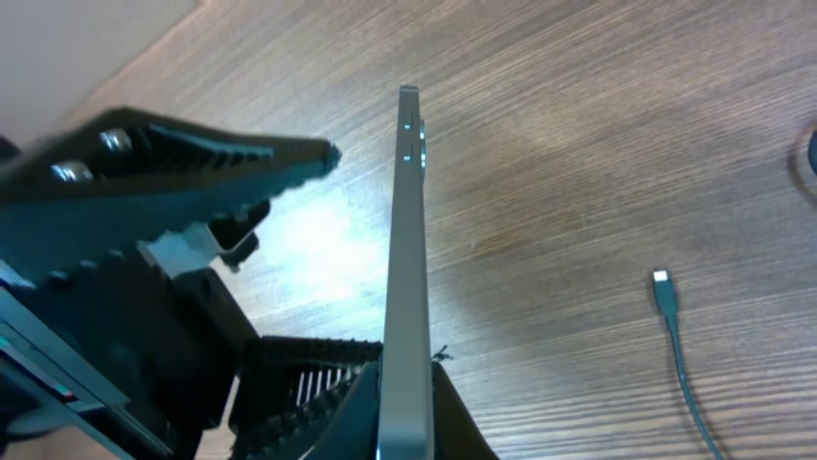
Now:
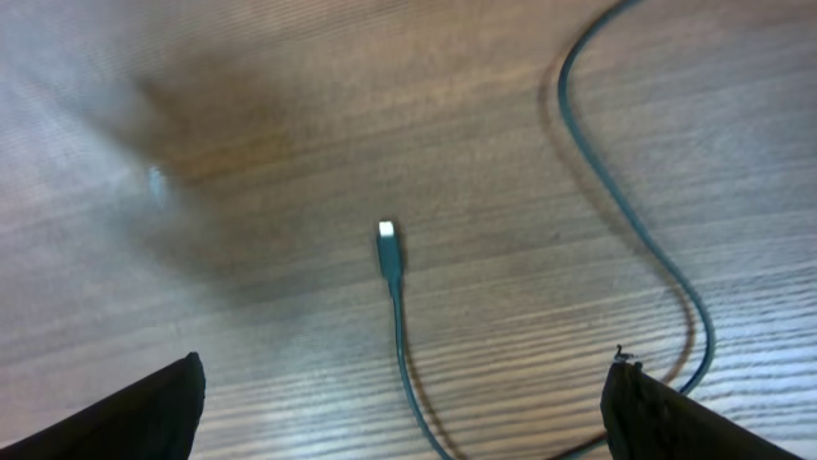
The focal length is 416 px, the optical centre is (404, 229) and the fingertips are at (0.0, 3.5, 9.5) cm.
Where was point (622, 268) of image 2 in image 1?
out of view
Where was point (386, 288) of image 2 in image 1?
[663, 323]
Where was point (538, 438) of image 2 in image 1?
out of view
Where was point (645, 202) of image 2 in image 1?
out of view
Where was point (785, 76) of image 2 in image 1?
out of view
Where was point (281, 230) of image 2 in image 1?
[570, 281]
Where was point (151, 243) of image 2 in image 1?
[470, 294]
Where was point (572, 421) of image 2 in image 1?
out of view
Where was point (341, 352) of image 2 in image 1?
[624, 378]
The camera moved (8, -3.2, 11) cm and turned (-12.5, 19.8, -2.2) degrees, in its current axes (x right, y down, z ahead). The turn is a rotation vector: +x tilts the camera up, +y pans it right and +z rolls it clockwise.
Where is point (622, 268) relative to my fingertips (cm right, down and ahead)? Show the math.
Match in image 1: out of view, so can't triangulate
Depth by eye ~ 22.0 cm
Right of the camera = (x - centre x) * depth / focal length = (622 - 404) * 22.0 / 416 = 11.5 cm
Down from the camera = (y - centre y) * depth / focal length = (268 - 229) * 22.0 / 416 = 2.1 cm
Offset = (right, down, depth) - fingertips = (11.5, 2.1, 22.0) - (0.0, 3.5, 9.5) = (11.5, -1.4, 12.5) cm
Between the fingers? no
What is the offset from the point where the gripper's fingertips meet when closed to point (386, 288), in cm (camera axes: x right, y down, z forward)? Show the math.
Match in image 1: (663, 323)
Lens distortion: small
Without the rotation = (663, 323) rotated by (12.5, -19.8, 2.2) degrees = (488, 230)
Disparity in x = 488 - 386 = 102 px
Pixels from centre = 488 - 404 = 84 px
Depth = (focal length * move right - pixels from centre * move ahead) / disparity = (416 * 8 - 84 * 11) / 102 = (3328 - 924) / 102 = 2404 / 102 = 23.6 cm
Right of the camera = (x - centre x) * depth / focal length = (386 - 404) * 23.6 / 416 = -1.0 cm
Down from the camera = (y - centre y) * depth / focal length = (288 - 229) * 23.6 / 416 = 3.3 cm
Offset = (right, down, depth) - fingertips = (-1.0, 3.3, 23.6) - (0.0, 3.5, 9.5) = (-1.0, -0.2, 14.1) cm
Between the fingers? no
